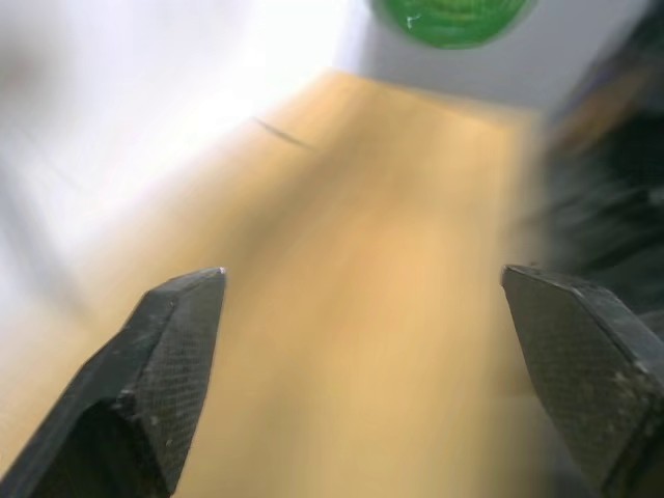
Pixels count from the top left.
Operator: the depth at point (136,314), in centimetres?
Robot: 7.2 cm
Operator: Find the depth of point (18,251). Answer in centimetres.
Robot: 23.3 cm
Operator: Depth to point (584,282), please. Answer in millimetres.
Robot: 78 mm
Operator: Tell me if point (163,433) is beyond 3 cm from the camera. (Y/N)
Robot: Y
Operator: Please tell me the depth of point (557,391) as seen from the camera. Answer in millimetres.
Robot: 76 mm
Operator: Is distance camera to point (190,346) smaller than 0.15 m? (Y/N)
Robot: Y
